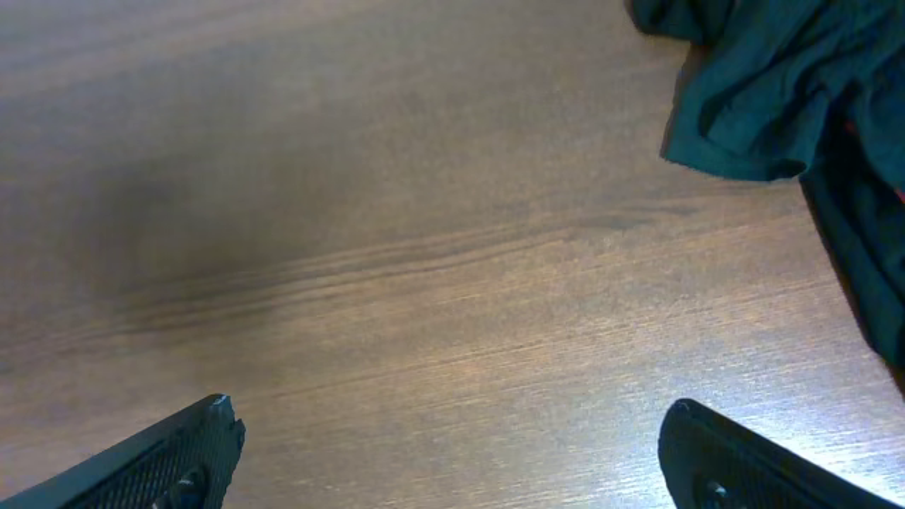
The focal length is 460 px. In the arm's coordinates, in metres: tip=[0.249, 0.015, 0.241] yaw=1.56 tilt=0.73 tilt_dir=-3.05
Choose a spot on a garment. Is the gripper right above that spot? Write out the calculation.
Garment: pixel (789, 112)
Going straight down, the gripper lands at: (480, 402)
Gap right in the image ≈ 0.237 m
Gap up in the image ≈ 0.212 m
Image right, in the arm's axes = (cos(yaw), sin(yaw)) = (cos(1.56), sin(1.56)) = (0.011, 1.000)
Image up, in the arm's axes = (-sin(yaw), cos(yaw)) = (-1.000, 0.011)
Move = gap right × image right + gap up × image up = 0.237 × (0.011, 1.000) + 0.212 × (-1.000, 0.011) = (-0.209, 0.239) m
Target = tip + move = (0.249, 0.015) + (-0.209, 0.239) = (0.040, 0.254) m
Distance to move = √((-0.209)² + 0.239²) = 0.317 m
Lined up (within 0.02 m)? 0.317 ≥ 0.02, so no
